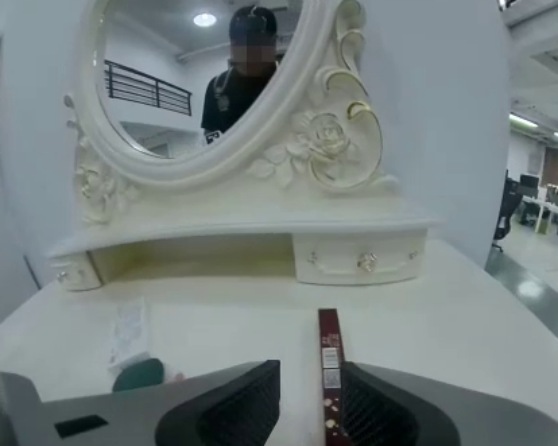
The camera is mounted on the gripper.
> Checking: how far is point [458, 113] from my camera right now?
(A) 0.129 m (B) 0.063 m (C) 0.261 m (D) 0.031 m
C
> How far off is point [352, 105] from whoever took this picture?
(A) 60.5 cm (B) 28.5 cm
B
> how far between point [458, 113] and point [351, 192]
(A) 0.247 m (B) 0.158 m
A
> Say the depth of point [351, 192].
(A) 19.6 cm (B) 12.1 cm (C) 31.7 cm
C
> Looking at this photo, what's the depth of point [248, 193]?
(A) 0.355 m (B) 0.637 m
A
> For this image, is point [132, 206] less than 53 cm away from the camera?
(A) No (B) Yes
B
